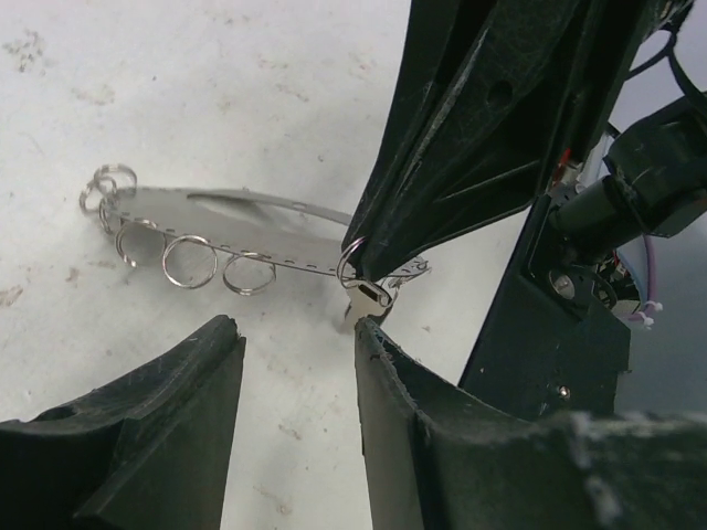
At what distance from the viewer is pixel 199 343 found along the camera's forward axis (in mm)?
111

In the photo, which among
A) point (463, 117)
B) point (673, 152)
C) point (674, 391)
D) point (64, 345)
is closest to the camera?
point (463, 117)

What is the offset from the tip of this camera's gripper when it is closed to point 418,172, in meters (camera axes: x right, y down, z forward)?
(0.041, -0.052, 0.026)

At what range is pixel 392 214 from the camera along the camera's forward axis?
0.180 m

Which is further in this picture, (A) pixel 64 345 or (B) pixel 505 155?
(A) pixel 64 345

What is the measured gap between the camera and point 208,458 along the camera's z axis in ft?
0.336

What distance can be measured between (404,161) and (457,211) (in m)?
0.033

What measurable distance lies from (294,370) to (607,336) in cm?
31.5

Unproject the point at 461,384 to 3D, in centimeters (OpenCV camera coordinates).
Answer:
(7.2, 8.1, 33.1)

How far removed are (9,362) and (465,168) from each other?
21.0 centimetres

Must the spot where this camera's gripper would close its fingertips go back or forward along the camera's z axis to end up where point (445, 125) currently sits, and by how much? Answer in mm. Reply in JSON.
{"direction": "forward", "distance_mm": 19}

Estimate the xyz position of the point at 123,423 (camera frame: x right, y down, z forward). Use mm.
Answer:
(-32, 22, 62)

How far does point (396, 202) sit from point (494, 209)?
4.9 cm

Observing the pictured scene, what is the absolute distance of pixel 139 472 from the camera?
0.063 m

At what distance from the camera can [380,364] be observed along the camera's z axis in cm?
10.0

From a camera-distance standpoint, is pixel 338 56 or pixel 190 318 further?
pixel 338 56

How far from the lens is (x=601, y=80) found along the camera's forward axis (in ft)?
0.566

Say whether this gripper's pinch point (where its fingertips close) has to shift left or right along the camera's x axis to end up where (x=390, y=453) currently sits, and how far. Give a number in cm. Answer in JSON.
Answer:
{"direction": "right", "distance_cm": 2.4}

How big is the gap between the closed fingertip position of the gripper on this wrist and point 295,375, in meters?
0.129

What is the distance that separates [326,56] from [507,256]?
0.246 metres

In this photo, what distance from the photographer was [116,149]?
0.279 metres

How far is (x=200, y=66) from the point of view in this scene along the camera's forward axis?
13.87 inches

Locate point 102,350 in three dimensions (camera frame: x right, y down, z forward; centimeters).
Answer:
(-12.2, 4.1, 22.1)

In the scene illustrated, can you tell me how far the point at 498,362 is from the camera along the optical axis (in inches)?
14.14

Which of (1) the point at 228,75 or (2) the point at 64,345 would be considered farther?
(1) the point at 228,75

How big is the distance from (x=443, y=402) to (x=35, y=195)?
250 millimetres

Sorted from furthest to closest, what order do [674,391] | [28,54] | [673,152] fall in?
[674,391] → [673,152] → [28,54]
